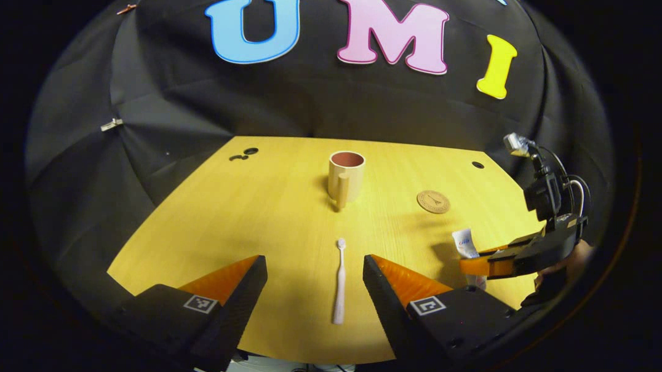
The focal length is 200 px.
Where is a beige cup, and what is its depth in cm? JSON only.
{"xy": [346, 179], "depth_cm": 35.5}
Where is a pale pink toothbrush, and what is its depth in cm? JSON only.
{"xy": [341, 284], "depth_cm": 24.7}
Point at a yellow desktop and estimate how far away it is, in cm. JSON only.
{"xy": [269, 210], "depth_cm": 40.0}
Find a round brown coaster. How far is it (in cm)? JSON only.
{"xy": [433, 201], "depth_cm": 41.0}
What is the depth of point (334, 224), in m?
0.37
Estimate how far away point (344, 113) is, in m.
0.65
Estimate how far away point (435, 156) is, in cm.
63.1
